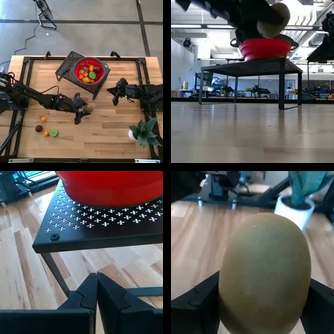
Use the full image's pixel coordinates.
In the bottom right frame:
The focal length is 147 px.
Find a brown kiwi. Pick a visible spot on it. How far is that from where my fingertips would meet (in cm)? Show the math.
Where the fingertips would meet: at (258, 279), depth ≈ 11.0 cm
Brown kiwi: at (264, 273), depth ≈ 6.9 cm
Forward = object depth − fingertip depth = 6.9 − 11.0 = -4.1 cm
Right of the fingertips ≈ -0.1 cm
Down from the fingertips ≈ -1.0 cm
Straight-line distance = √(forward² + right² + down²) = √((-4.1)² + (-0.1)² + (-1.0)²) = 4.2 cm
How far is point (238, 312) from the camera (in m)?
0.072
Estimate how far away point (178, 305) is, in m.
0.058
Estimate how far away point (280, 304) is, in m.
0.069
